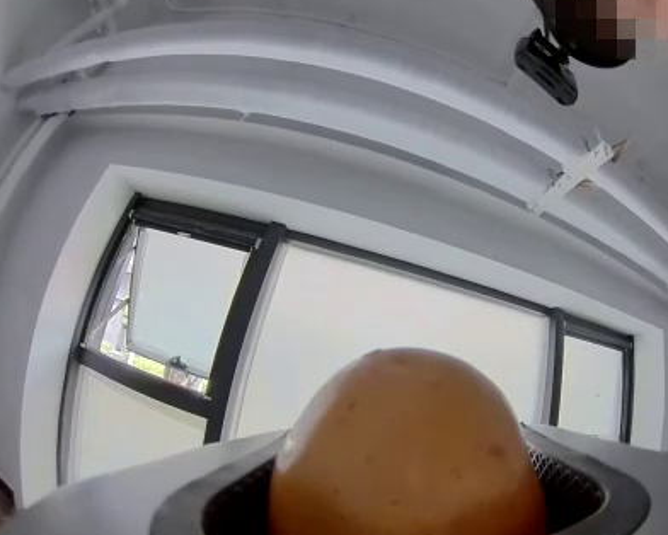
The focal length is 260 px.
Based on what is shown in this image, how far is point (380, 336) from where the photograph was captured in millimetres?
1170

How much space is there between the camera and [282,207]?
1.111 meters

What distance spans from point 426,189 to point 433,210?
106 millimetres

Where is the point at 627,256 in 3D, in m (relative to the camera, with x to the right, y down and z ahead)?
(1.397, -0.118, 0.743)

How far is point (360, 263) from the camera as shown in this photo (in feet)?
4.187

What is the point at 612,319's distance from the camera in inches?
37.61

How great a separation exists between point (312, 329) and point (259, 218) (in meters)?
0.582

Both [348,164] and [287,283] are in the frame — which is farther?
[287,283]

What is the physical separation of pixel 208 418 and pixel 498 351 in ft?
4.691

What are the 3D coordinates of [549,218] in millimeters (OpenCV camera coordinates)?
(935, -255, 888)

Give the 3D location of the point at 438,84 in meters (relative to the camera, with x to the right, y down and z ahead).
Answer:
(0.260, -0.532, 0.623)

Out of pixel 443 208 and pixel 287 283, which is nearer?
pixel 443 208

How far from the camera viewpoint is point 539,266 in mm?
938

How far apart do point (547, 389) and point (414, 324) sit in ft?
2.841

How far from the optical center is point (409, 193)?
1048mm

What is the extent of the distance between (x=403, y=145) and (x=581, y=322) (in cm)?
149.7

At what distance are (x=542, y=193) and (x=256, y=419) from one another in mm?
1525

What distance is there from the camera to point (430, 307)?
48.01 inches

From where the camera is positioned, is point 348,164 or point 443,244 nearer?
point 443,244

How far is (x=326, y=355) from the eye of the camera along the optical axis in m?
1.142

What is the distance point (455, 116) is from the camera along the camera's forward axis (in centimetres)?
75.3
